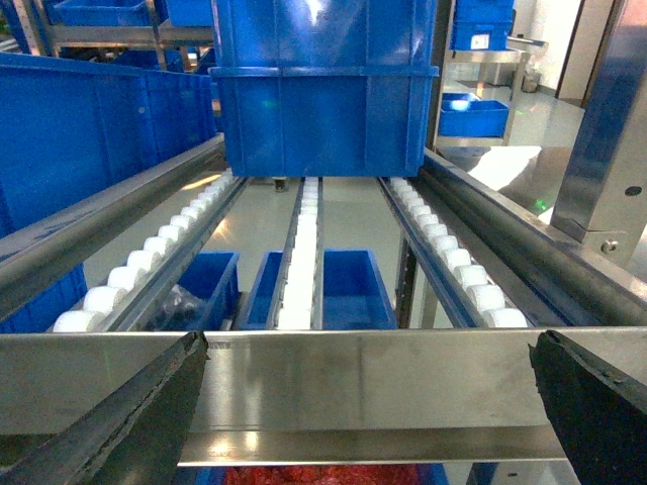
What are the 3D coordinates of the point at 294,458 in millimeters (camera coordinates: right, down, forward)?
(-23, 130, 252)

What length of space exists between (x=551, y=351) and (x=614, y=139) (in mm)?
278

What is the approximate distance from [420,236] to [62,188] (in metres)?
0.420

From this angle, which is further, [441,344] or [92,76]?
[92,76]

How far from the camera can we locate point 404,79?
0.615 metres

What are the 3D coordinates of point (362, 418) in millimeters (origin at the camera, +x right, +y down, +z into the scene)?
(18, 97, 235)

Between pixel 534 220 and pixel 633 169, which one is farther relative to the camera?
pixel 534 220

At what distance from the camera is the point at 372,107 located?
63.3 cm

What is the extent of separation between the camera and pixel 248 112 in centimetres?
64.1

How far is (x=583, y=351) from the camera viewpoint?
93mm

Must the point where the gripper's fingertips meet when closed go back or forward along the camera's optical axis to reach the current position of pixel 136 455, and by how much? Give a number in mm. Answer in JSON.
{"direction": "back", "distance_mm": 30}

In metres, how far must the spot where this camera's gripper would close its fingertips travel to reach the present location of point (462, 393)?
0.154

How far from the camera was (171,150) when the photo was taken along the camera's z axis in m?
0.788

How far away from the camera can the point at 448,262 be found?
0.378 metres

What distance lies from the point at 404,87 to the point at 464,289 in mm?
400

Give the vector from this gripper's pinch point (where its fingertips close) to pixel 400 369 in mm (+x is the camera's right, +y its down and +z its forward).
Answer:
(29, 42, 122)

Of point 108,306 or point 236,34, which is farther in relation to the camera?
point 236,34

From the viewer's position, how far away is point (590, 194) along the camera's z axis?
1.066 ft

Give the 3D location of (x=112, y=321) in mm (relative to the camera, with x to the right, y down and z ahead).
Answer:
(-158, 51, 293)

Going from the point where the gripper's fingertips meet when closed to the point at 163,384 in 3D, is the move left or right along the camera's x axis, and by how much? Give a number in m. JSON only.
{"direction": "left", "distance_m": 0.042}

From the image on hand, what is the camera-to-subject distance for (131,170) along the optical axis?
634 mm

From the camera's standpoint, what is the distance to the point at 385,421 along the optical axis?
9.27 inches

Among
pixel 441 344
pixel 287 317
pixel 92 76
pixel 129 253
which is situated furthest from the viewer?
pixel 92 76

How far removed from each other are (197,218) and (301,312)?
28.1 cm

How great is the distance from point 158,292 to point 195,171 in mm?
443

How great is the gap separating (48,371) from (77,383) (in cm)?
1.6

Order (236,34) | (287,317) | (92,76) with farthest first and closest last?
(236,34)
(92,76)
(287,317)
